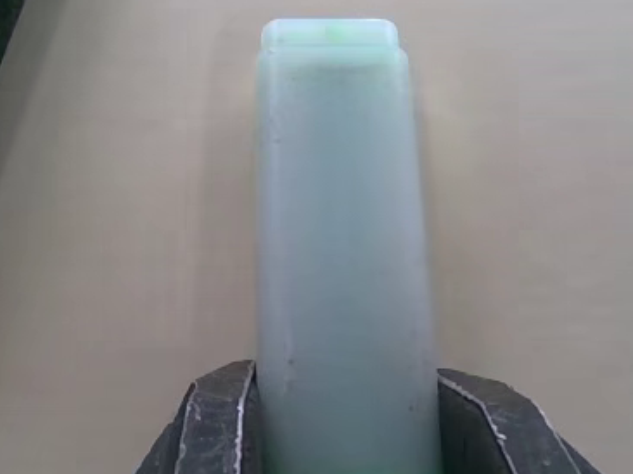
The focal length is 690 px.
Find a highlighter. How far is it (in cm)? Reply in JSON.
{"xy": [341, 277], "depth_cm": 8.9}
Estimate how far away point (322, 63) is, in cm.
9.6
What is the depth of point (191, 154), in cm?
11.3
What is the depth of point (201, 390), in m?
0.083
